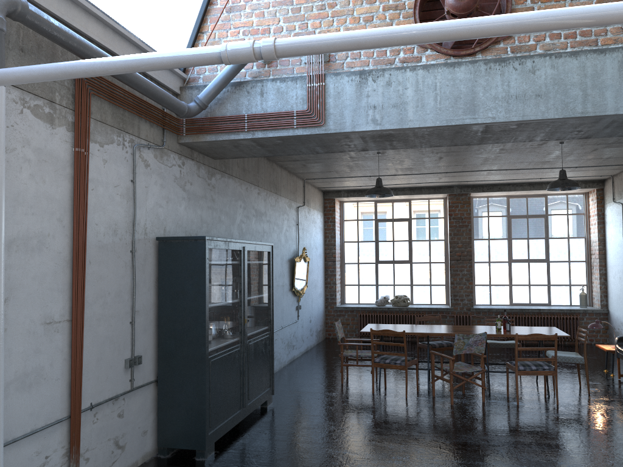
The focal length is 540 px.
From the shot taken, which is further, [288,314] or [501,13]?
[288,314]

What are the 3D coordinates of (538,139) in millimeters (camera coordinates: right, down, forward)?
(2660, -1103, 6333)

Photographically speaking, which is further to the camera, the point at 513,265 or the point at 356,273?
the point at 356,273

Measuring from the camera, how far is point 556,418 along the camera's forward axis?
269 inches

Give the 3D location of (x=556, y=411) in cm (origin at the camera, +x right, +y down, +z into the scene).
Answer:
(324, 236, 713)

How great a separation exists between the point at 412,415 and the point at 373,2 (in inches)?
200

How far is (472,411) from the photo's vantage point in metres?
7.17

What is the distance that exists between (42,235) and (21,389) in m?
1.14

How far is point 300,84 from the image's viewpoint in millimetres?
6009

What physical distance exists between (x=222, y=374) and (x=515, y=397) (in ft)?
14.6

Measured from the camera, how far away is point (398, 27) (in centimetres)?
257

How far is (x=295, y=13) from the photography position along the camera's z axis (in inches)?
243

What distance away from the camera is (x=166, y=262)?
18.7 feet

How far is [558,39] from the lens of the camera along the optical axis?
18.1 feet

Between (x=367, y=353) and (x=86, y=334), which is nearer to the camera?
(x=86, y=334)

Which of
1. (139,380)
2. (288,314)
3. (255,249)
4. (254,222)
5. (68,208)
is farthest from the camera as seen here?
(288,314)

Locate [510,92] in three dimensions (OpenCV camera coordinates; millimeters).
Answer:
(2028, -1434, 5492)

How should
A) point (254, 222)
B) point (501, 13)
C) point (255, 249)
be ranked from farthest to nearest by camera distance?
point (254, 222), point (255, 249), point (501, 13)

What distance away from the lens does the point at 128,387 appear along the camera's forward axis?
5.22 metres

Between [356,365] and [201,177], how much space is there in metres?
4.07

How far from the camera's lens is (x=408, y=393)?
8.22 metres

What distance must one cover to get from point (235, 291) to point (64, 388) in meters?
2.45

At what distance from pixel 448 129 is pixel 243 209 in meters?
3.72
